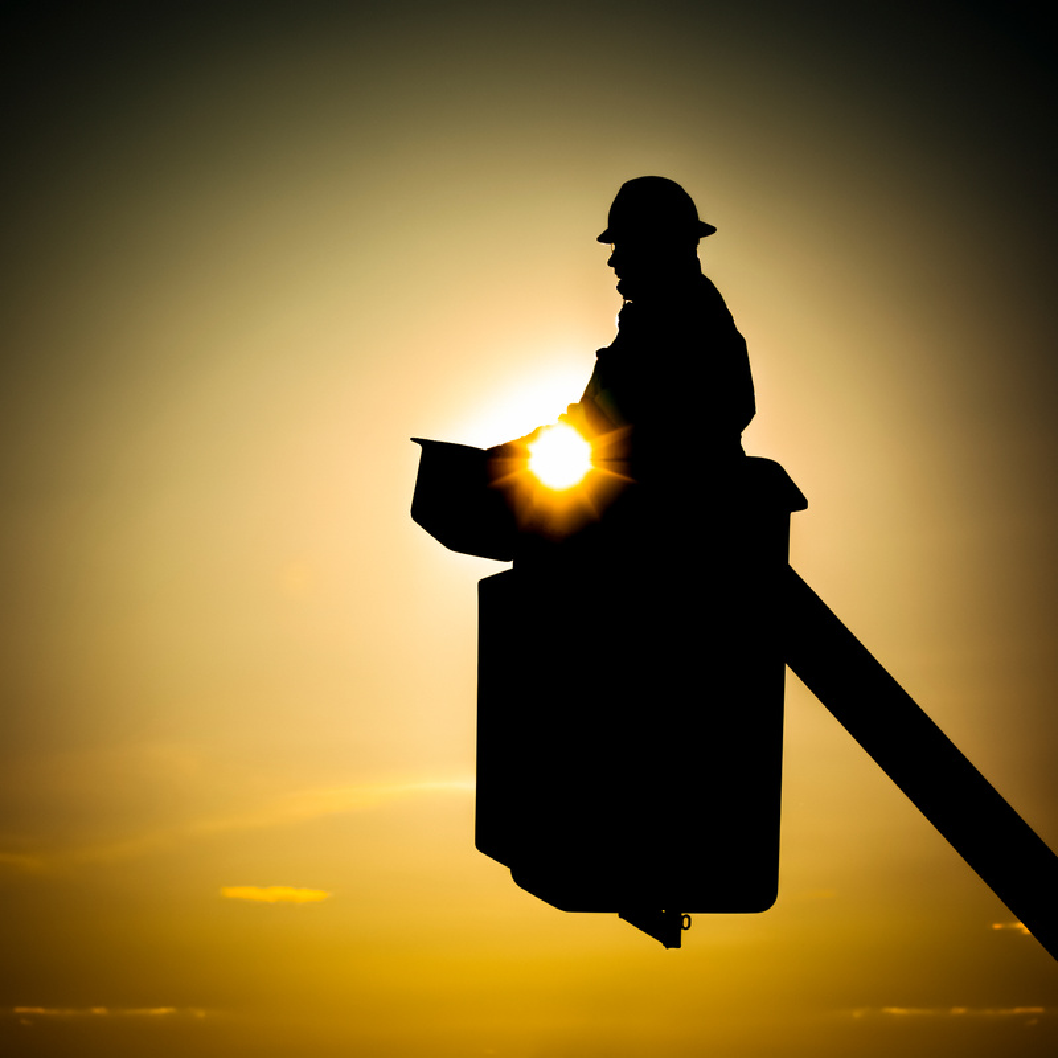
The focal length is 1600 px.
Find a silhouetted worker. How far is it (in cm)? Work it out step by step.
Pixel: (667, 345)
Edge pixels: (653, 176), (672, 475)
Size in the image = √((672 − 653)² + (475 − 176)²) = 300 px
True size ≈ 75.2 cm
Distance from the camera = focal length × true size ÷ size in the image = 1600 × 75.2 ÷ 300 = 401.1 cm
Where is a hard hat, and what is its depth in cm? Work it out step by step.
Pixel: (653, 210)
Edge pixels: (610, 209), (716, 229)
Size in the image = √((716 − 610)² + (229 − 209)²) = 108 px
True size ≈ 27.8 cm
Distance from the camera = focal length × true size ÷ size in the image = 1600 × 27.8 ÷ 108 = 411.9 cm
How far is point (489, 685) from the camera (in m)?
3.851
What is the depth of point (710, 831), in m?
3.614
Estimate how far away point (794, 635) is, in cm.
384.3
